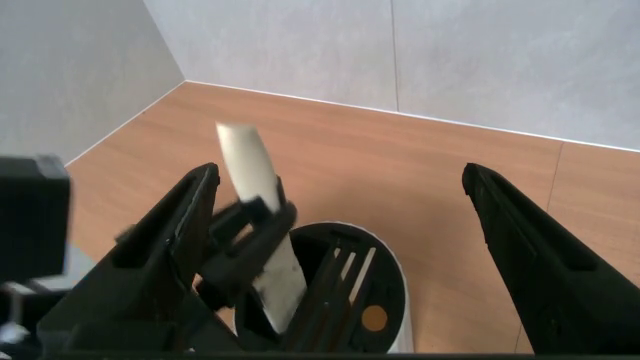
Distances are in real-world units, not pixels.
Please estimate how far pixel column 446, row 172 lies from pixel column 325, row 142.
27.6 centimetres

Pixel column 289, row 338 is it farther from camera than pixel column 536, row 131?
no

Which is the far one, pixel column 458, row 291 or pixel column 516, row 133?
pixel column 516, row 133

Taking 20 centimetres as the threshold, is pixel column 418, row 255 beyond it from the camera?
yes

Is the separation between pixel column 446, row 172 and the camera under 30 centimetres?
no

Say the depth of pixel column 325, row 142.
75.4 centimetres

Length of the straight line joining pixel column 458, row 291 and pixel column 516, row 133?
33.1 centimetres

